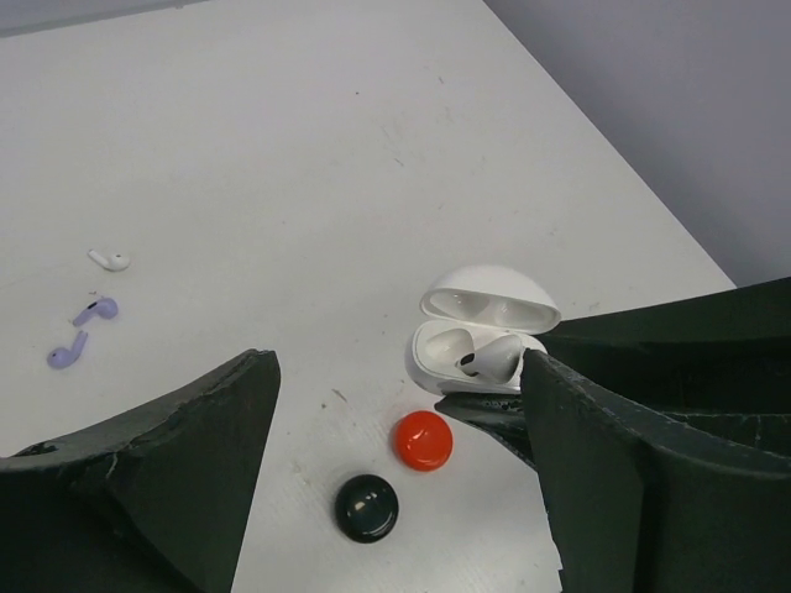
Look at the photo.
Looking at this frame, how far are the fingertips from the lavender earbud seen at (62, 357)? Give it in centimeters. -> 32.5
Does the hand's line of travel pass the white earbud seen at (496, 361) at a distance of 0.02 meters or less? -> Nope
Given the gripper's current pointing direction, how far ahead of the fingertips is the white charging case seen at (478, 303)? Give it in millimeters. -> 20
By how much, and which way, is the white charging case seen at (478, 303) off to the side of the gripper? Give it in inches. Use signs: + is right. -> +1.1
